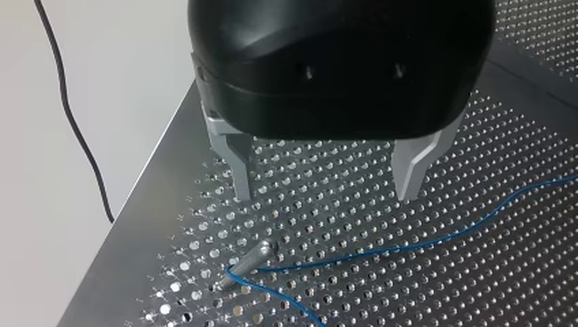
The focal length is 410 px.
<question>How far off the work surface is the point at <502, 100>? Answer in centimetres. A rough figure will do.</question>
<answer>roughly 0cm</answer>
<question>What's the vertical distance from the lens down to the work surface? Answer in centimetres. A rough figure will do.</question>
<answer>roughly 39cm</answer>
